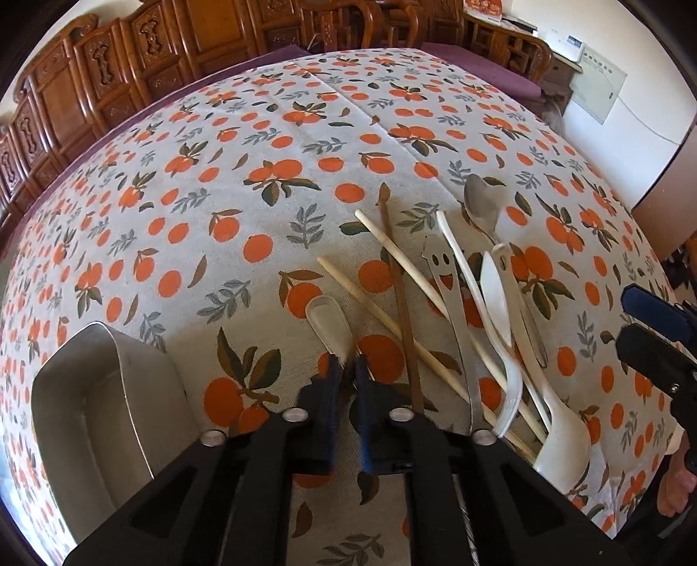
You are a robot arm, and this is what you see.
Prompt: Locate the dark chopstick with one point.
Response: (399,296)

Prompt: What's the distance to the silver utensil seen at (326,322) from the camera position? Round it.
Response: 0.15 metres.

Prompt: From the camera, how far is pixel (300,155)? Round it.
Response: 0.21 metres.

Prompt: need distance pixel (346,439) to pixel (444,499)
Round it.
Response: 0.08 metres.

